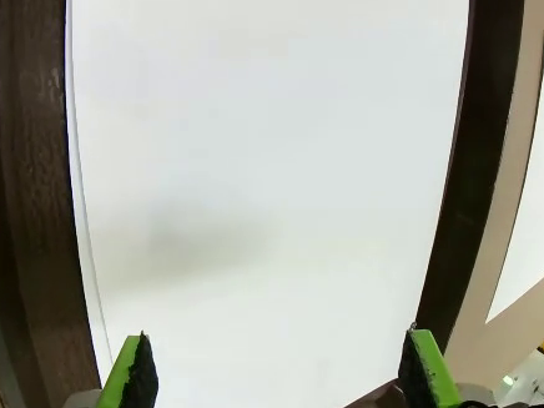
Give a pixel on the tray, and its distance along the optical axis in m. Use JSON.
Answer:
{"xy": [8, 212], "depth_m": 0.138}

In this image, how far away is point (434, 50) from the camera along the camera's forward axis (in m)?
0.229

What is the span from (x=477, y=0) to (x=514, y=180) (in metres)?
0.176

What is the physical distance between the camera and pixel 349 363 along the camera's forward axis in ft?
0.956

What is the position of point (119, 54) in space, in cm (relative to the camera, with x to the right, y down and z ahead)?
(-5.2, -5.1, 14.2)

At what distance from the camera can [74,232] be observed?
156mm

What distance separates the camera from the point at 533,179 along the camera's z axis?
374mm

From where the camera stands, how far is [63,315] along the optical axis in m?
0.163

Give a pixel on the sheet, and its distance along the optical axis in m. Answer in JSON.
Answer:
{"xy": [268, 149], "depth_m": 0.192}

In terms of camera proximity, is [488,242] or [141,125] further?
[488,242]

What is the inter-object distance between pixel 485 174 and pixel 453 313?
0.347 ft

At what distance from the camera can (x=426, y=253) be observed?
29.4cm

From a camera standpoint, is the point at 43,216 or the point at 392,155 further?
the point at 392,155

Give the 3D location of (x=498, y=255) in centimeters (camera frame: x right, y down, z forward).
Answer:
(21.1, 4.8, 38.2)

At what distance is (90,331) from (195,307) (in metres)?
0.049

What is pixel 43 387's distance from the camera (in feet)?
0.549

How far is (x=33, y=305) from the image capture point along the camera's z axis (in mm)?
154

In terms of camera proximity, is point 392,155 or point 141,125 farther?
point 392,155

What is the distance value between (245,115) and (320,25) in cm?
5.2
